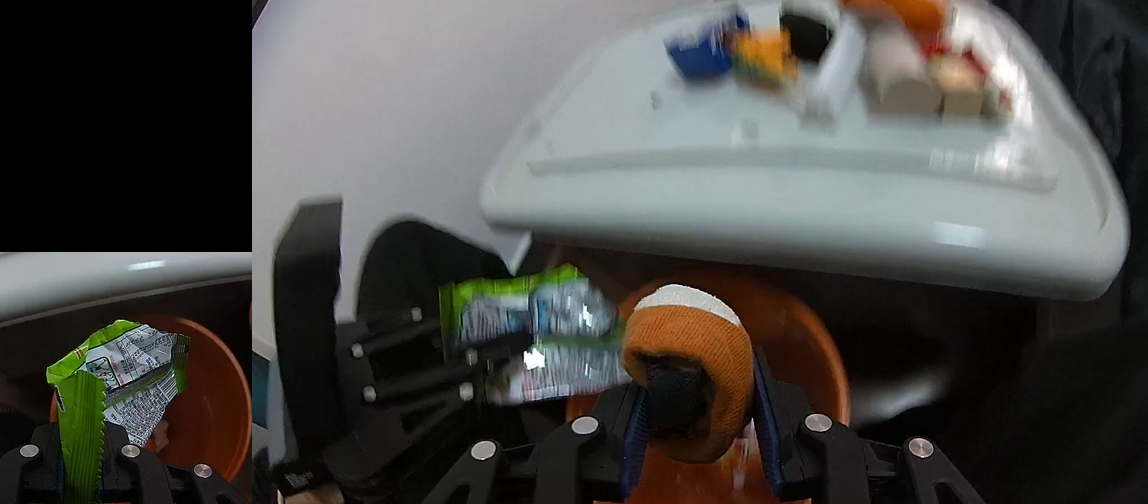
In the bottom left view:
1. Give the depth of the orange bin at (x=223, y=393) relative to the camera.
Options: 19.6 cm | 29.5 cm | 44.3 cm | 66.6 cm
29.5 cm
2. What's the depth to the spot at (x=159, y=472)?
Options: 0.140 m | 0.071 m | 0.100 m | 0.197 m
0.071 m
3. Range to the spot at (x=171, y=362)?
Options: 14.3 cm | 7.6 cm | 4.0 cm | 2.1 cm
14.3 cm
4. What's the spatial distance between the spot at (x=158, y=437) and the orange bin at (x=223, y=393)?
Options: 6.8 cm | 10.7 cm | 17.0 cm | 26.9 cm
17.0 cm
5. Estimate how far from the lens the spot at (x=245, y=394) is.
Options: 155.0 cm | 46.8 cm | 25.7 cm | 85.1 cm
25.7 cm
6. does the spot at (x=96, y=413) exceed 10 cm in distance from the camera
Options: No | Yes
No
